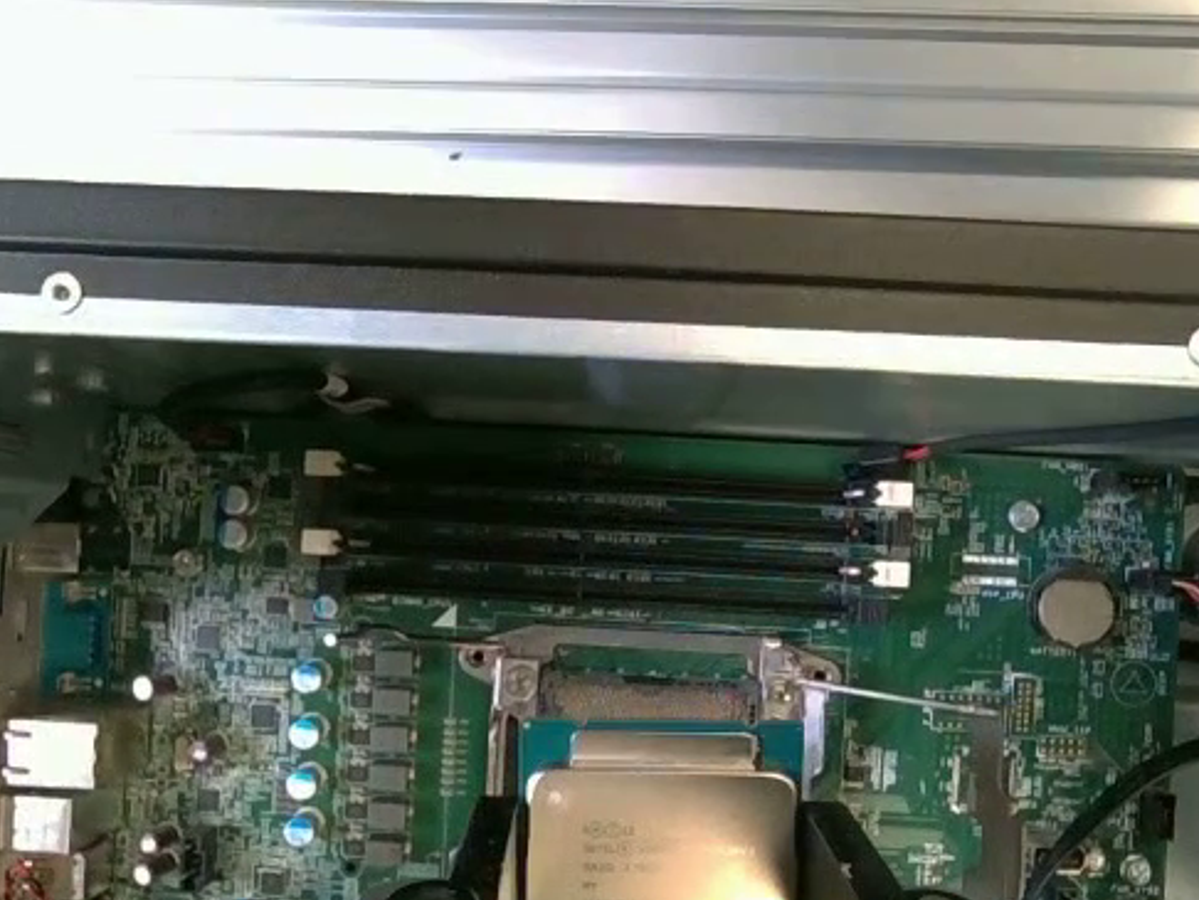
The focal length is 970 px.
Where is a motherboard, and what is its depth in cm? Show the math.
Location: (344, 605)
Edges: (43, 681), (1173, 681)
Apparent size = 1173 - 43 = 1130 px
Physical size: about 31.0 cm
Depth = focal length * physical size / apparent size = 970 * 31.0 / 1130 = 26.6 cm
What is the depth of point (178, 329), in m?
0.119
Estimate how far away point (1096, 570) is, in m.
0.261
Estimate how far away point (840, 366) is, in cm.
11.6
